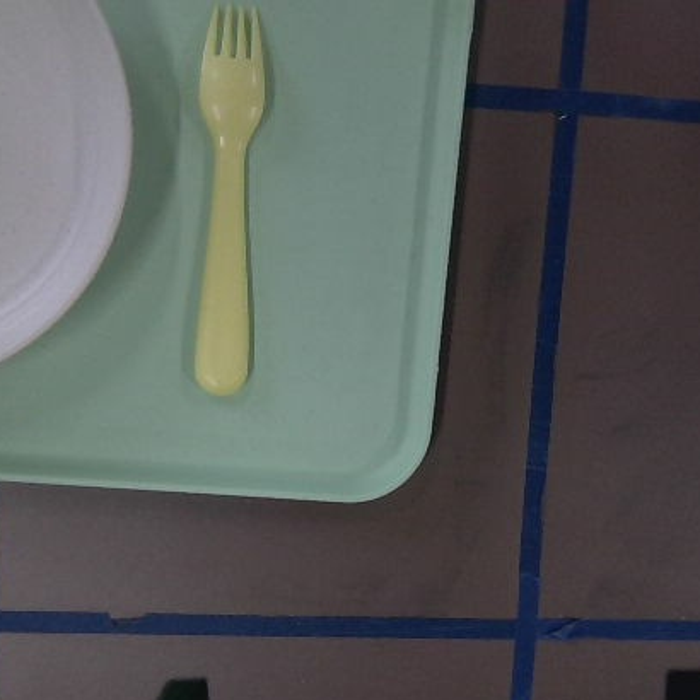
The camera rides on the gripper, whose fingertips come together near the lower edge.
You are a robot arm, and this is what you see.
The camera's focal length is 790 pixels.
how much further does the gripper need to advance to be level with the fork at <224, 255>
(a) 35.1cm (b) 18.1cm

(b)

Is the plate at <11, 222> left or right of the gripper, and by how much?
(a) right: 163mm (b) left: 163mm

(b)

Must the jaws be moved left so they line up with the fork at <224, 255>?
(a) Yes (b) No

(a)

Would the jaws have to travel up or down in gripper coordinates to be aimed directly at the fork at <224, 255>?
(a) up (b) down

(a)

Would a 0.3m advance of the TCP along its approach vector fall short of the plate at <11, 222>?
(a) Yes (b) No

(b)

